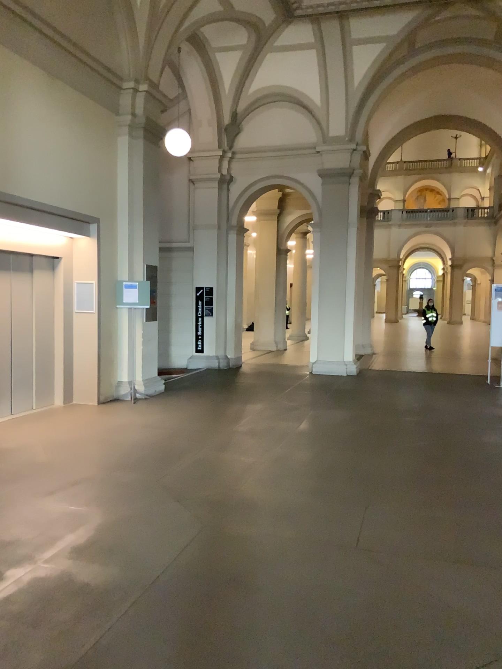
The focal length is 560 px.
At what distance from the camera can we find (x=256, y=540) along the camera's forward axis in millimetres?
3537

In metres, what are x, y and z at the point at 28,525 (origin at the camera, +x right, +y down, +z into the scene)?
(-1.47, 1.32, 3.69)

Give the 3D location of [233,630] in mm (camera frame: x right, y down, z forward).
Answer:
(-81, 1425, 2615)

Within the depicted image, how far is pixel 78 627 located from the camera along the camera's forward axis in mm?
2604

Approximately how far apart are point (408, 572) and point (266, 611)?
92 cm

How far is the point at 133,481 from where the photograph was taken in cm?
455

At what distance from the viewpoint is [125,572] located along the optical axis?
3.12 m

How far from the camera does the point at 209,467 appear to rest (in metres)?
4.93

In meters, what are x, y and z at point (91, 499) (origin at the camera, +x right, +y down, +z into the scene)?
(-1.18, 1.29, 4.15)

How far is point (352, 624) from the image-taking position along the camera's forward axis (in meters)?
2.67

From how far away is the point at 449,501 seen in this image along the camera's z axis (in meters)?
4.27

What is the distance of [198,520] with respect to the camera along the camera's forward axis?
384 centimetres

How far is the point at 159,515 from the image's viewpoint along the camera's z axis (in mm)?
3916

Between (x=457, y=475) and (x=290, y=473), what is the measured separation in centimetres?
145
